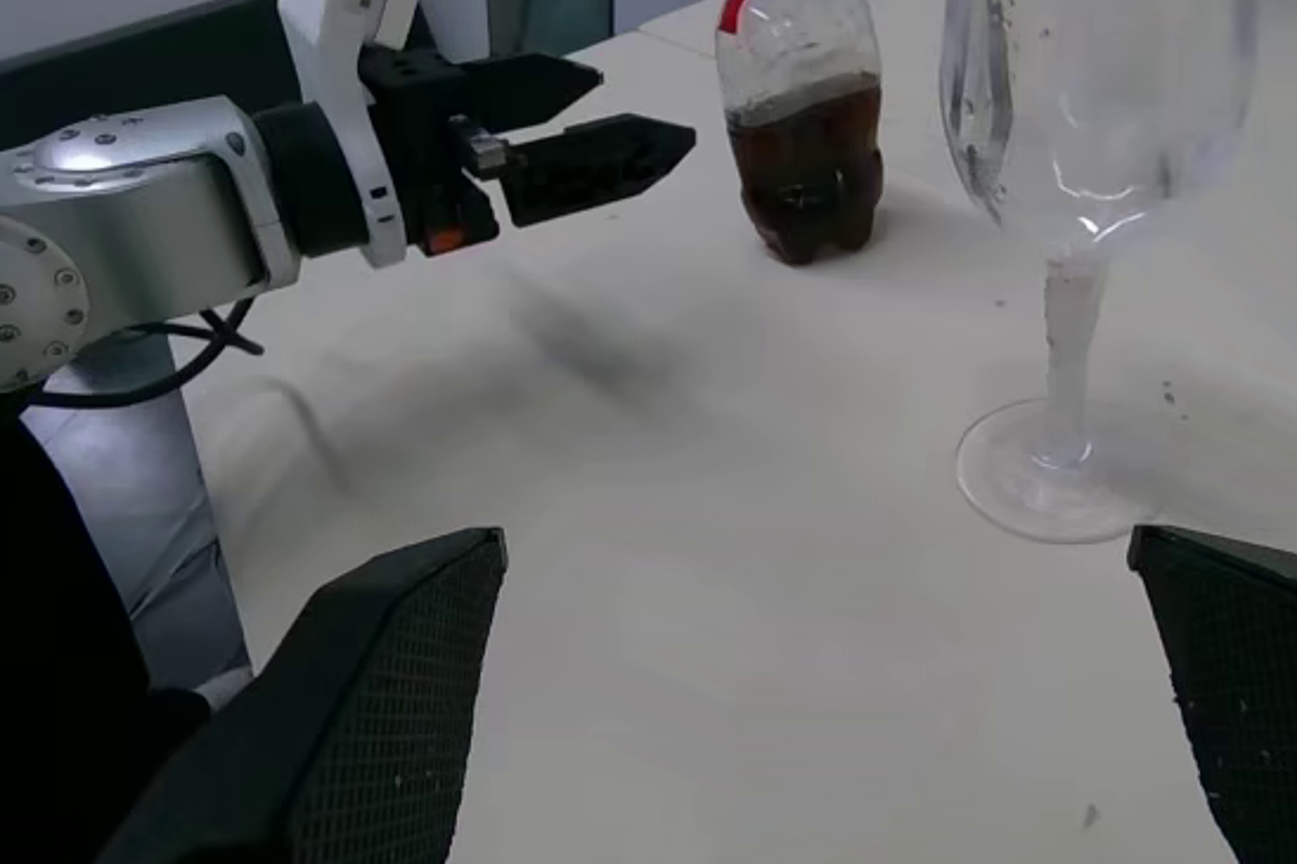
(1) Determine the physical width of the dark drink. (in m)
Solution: Around 0.061 metres across.
